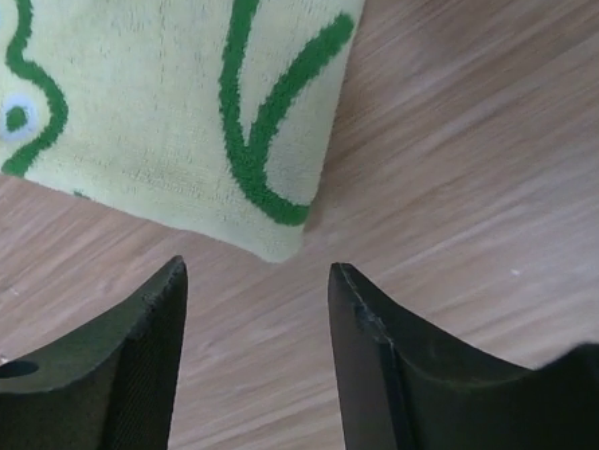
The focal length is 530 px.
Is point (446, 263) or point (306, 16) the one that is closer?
point (306, 16)

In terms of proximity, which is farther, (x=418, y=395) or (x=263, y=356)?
(x=263, y=356)

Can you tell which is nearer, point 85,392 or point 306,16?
point 85,392

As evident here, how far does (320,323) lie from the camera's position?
0.207 meters

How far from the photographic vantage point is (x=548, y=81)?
15.8 cm

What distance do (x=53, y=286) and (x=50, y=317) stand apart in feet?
0.058

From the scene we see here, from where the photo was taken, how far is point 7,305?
0.259 m

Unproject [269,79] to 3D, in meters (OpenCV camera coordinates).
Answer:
(-0.010, -0.046, 0.165)

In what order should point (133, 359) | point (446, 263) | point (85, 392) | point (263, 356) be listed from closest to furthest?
point (85, 392)
point (133, 359)
point (446, 263)
point (263, 356)

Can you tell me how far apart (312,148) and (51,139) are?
0.338 feet

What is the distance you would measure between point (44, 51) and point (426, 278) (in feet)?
0.533

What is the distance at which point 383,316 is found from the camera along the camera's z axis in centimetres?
10.4

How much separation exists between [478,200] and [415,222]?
0.071 feet

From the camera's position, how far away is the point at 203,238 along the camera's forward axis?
8.30 inches

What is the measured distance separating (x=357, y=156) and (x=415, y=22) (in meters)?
0.046

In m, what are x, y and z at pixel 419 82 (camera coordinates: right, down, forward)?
(0.038, -0.045, 0.169)

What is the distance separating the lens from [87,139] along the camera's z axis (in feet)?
0.632

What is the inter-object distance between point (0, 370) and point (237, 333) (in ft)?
0.481

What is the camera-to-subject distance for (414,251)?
0.186m

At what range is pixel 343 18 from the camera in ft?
0.517

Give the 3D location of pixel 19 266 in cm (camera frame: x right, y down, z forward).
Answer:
(-13.6, 2.0, 24.8)

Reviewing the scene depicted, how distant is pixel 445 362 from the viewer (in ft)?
0.264

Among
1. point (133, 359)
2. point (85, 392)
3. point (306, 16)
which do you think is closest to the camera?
point (85, 392)
